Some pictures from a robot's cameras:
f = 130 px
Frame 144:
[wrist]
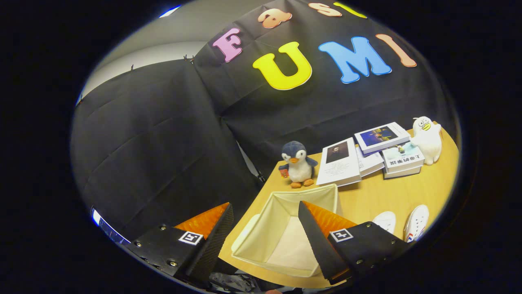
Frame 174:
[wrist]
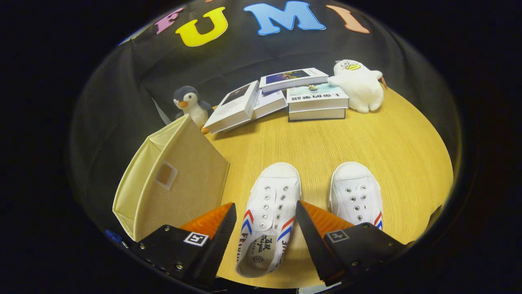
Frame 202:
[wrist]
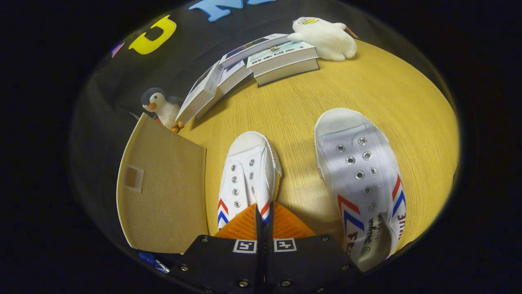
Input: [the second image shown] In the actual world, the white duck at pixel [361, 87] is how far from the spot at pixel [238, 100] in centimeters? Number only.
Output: 38.0
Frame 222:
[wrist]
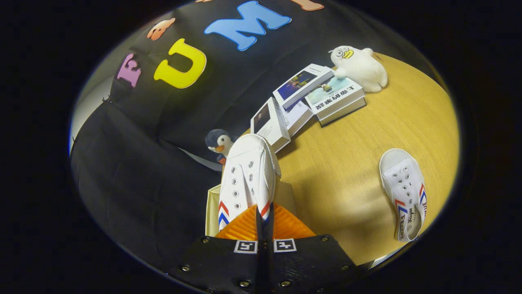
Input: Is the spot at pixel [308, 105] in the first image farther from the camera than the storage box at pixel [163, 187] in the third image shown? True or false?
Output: true
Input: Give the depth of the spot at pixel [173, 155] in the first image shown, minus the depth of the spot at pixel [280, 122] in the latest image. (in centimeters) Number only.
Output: 26.1
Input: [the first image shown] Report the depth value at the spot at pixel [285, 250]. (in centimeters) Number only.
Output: 30.5
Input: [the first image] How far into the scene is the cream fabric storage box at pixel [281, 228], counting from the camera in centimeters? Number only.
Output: 37.3
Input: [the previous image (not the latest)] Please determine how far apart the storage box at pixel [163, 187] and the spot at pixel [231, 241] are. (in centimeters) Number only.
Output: 16.4
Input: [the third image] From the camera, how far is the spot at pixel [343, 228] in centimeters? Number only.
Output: 11.8
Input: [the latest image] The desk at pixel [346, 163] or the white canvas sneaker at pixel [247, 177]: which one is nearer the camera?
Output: white canvas sneaker
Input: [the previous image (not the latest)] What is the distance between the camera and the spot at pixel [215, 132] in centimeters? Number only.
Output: 30.9
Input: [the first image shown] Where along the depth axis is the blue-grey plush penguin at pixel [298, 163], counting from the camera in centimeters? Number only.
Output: 54.1
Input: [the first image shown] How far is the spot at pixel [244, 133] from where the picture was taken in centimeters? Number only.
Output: 101.4
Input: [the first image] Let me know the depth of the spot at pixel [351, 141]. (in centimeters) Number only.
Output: 53.2
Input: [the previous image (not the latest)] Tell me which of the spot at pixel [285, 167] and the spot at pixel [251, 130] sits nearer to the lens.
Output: spot at pixel [285, 167]
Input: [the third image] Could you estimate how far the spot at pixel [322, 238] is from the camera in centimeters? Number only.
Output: 6.5
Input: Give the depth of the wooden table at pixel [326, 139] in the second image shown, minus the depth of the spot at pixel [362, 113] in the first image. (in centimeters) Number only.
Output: -28.4
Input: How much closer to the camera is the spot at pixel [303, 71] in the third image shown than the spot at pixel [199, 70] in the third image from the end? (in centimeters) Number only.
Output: 31.7
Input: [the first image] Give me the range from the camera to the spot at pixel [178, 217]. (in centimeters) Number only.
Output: 59.1
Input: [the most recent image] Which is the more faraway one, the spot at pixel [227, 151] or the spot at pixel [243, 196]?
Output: spot at pixel [227, 151]
